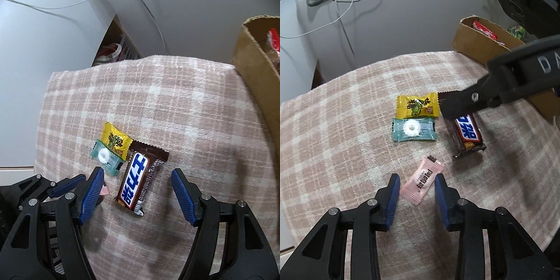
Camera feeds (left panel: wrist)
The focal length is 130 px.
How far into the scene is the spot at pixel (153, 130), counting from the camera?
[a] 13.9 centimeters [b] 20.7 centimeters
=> [a] 13.9 centimeters
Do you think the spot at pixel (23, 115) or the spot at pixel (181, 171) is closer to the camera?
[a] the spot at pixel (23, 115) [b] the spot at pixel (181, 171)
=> [b] the spot at pixel (181, 171)
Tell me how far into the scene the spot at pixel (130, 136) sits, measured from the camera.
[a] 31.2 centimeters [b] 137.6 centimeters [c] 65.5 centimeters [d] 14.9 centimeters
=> [d] 14.9 centimeters
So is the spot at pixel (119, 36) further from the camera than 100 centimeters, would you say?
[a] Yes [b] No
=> [b] No
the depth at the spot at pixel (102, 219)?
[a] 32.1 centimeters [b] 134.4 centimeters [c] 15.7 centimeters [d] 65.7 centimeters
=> [c] 15.7 centimeters
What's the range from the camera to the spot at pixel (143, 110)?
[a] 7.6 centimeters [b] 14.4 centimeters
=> [b] 14.4 centimeters
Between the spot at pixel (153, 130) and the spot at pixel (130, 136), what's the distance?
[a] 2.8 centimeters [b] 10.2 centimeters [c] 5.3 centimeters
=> [a] 2.8 centimeters
